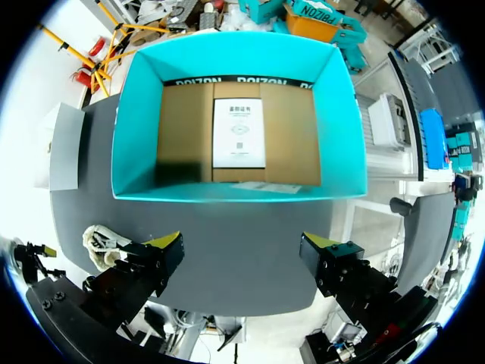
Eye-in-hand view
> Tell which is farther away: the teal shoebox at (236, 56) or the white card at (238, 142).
The white card is the more distant one.
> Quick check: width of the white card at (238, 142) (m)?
My estimate is 0.113 metres.
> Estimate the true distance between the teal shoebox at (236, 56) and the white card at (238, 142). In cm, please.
Looks like 18.9 centimetres.
